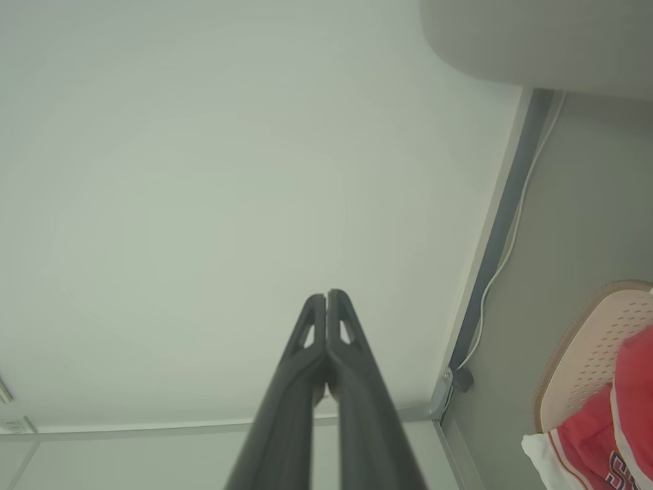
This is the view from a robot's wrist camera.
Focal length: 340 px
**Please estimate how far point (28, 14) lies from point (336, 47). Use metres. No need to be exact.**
0.50

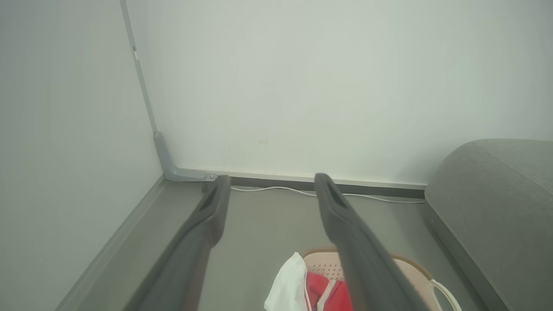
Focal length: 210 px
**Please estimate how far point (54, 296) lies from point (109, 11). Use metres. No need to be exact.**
0.68

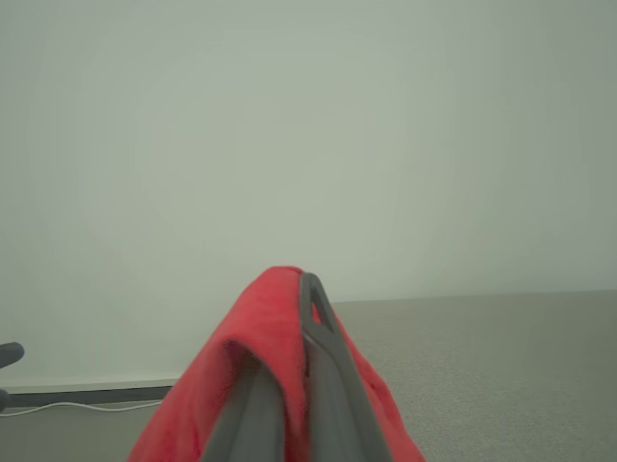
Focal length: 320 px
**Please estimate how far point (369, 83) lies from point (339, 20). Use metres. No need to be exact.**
0.13

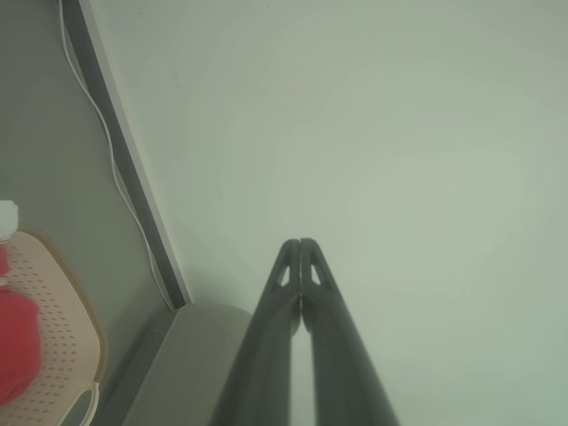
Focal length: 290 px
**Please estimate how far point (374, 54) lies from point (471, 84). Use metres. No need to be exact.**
0.22

